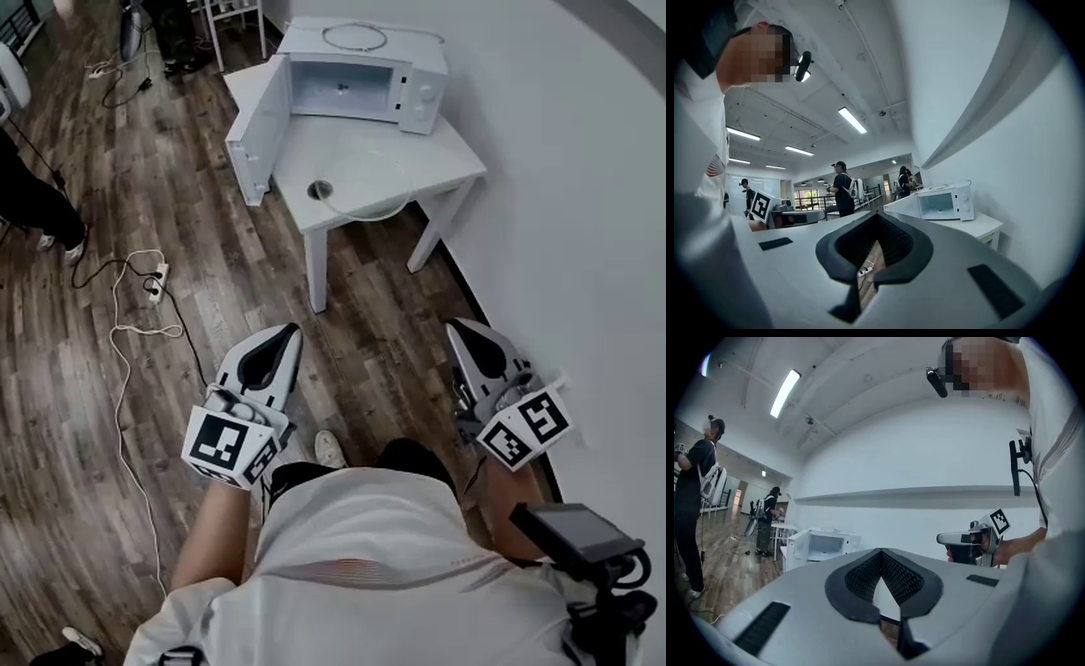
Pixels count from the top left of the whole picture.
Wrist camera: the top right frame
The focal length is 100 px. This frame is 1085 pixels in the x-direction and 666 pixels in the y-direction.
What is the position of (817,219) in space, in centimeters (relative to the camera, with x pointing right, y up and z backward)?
(-14.7, -13.0, -18.8)

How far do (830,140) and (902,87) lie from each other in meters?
3.535

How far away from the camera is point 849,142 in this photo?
445.9cm

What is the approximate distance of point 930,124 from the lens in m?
1.205

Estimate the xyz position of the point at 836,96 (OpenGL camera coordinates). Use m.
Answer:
(-1.098, 1.720, -2.074)

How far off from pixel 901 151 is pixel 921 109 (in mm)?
2412

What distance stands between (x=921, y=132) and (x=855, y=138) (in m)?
3.146

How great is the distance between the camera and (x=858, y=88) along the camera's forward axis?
1908 millimetres

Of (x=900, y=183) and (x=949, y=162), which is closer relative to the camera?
(x=949, y=162)

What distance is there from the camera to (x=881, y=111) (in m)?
2.380

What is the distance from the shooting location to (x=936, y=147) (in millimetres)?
1242

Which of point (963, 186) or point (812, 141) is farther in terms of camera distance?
point (812, 141)

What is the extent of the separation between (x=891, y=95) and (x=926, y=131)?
4.513 feet

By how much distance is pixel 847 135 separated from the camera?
12.936ft

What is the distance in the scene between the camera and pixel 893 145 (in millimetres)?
3882

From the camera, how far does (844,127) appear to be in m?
3.393

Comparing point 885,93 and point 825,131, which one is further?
point 825,131
